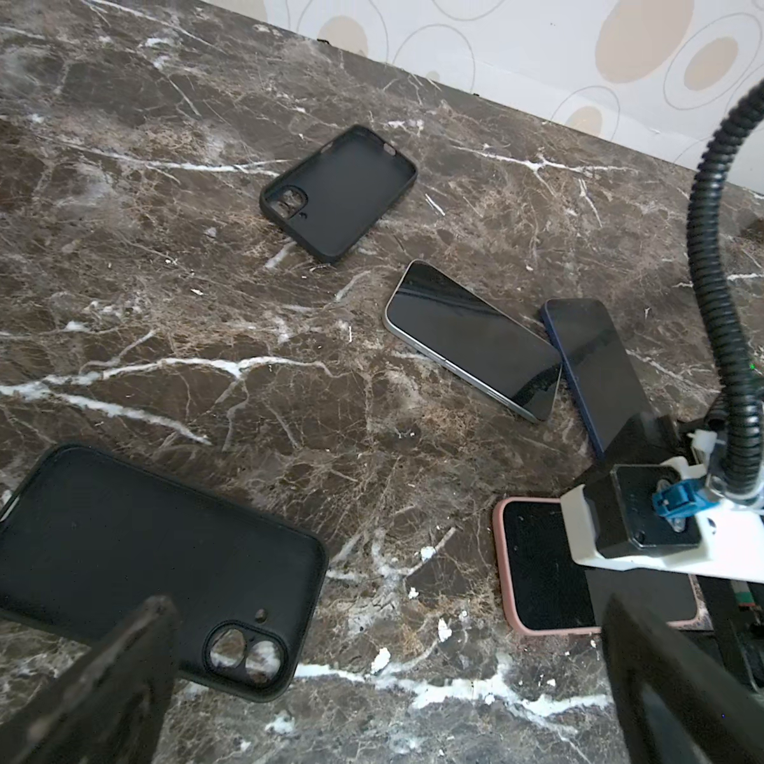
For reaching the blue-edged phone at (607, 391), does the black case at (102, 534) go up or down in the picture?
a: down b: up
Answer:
b
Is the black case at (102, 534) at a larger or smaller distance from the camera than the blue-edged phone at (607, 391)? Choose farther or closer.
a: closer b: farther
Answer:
a
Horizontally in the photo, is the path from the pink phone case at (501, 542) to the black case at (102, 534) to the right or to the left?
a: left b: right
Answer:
a
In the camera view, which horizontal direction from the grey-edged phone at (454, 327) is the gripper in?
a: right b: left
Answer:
b
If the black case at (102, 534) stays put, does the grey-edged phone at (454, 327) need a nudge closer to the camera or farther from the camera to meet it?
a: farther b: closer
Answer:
b
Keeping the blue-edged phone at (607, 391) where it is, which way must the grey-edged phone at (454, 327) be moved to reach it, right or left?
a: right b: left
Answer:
a
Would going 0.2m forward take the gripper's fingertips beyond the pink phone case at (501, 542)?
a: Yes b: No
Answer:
a
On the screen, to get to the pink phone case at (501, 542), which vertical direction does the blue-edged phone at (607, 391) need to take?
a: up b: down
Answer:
b
